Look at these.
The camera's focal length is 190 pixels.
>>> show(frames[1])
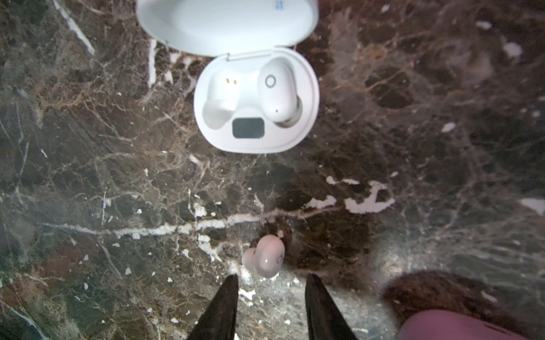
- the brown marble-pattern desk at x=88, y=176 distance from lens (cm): 15.6
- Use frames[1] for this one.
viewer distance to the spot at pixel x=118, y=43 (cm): 12.4
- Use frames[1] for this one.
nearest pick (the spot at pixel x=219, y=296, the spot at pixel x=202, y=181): spot at pixel x=219, y=296
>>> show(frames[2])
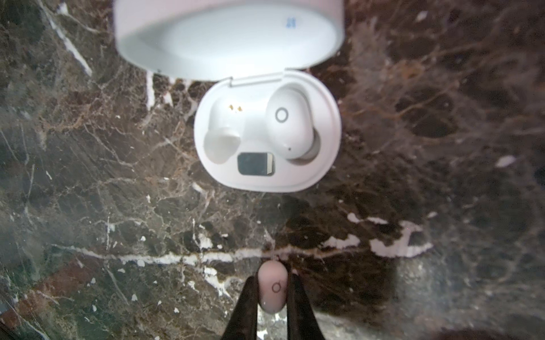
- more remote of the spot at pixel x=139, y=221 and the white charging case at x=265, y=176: spot at pixel x=139, y=221
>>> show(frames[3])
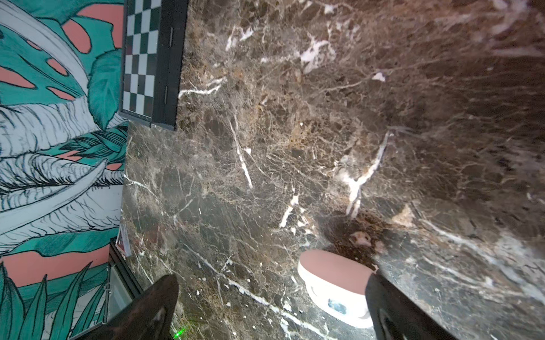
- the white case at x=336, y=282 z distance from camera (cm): 12.3
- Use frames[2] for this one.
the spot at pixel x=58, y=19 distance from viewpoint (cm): 12.6
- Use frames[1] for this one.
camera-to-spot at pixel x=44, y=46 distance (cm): 14.7
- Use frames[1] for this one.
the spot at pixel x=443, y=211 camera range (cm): 8.2
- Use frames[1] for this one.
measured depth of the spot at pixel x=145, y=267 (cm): 15.2
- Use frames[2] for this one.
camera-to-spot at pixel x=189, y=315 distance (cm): 13.3
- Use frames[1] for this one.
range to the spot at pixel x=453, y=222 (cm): 8.2
